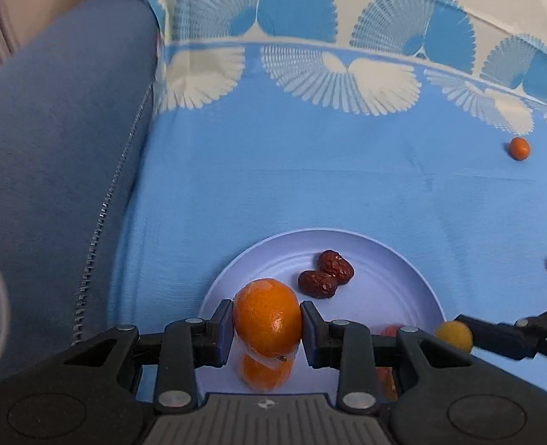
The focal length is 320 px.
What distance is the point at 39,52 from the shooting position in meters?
0.24

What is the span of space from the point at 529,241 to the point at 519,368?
0.17 m

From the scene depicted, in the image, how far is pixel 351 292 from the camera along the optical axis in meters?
0.26

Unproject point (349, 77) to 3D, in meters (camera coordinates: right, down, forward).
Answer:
(0.124, -0.236, 0.464)

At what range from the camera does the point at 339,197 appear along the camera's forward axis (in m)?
0.33

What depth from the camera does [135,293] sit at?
0.801ft

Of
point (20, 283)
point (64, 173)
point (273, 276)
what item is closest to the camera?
point (20, 283)

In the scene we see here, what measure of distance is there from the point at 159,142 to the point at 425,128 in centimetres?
37.1

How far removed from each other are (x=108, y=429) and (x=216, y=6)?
51.9cm

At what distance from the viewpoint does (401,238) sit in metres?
0.30

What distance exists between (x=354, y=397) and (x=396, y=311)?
0.699 feet

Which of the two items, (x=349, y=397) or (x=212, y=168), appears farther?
(x=212, y=168)

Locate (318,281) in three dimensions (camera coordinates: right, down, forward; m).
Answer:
(0.037, 0.048, 0.249)

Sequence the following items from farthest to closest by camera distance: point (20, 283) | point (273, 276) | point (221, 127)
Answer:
point (221, 127)
point (273, 276)
point (20, 283)

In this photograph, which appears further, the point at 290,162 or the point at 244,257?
the point at 290,162

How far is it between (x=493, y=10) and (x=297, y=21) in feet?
1.36

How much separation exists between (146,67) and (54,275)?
319mm

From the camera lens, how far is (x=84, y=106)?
0.23m

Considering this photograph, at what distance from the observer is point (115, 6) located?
338mm

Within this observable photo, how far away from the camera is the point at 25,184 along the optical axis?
160 millimetres

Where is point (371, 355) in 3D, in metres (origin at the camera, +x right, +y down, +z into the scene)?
(0.027, 0.037, 0.078)

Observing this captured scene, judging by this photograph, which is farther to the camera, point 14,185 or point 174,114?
point 174,114

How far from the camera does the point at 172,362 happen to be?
7.3 centimetres
